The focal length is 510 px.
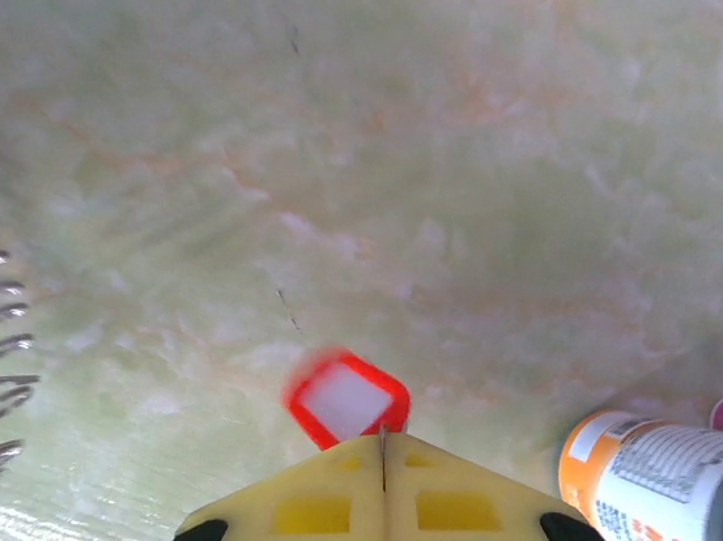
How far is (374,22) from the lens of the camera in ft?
0.77

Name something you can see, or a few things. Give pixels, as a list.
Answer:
- red-tagged key (347, 400)

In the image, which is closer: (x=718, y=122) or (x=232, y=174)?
(x=232, y=174)

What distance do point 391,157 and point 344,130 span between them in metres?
0.02

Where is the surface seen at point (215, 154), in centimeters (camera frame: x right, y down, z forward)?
(-6.1, -4.9, 21.4)

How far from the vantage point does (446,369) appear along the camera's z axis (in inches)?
8.56

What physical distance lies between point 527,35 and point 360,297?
15.4 centimetres

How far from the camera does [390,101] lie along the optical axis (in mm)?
229

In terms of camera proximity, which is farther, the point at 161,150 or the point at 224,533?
the point at 161,150

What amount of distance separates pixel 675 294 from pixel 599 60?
122 millimetres

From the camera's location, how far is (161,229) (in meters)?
0.21

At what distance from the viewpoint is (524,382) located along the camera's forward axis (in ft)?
0.73

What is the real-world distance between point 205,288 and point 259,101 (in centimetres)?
8.4

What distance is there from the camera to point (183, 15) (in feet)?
0.72

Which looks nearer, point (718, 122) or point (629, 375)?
point (629, 375)

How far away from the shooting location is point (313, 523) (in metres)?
0.07

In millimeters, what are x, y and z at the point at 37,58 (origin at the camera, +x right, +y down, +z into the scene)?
(-133, -87, 208)

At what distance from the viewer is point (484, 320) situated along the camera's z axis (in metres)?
0.22
